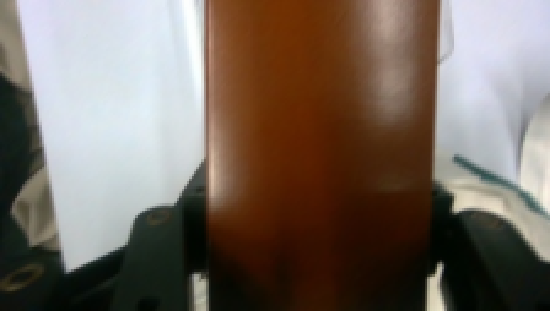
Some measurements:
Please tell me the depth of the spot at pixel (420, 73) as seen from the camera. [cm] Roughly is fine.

7 centimeters

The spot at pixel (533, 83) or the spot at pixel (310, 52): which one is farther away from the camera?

the spot at pixel (533, 83)

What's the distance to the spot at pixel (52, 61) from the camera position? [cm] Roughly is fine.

24 centimeters

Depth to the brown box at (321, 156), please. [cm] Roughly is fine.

7 centimeters

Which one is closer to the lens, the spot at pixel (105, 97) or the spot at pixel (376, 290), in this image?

the spot at pixel (376, 290)

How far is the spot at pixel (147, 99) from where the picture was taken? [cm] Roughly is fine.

25 centimeters

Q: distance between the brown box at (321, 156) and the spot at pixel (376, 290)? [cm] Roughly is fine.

4 centimeters

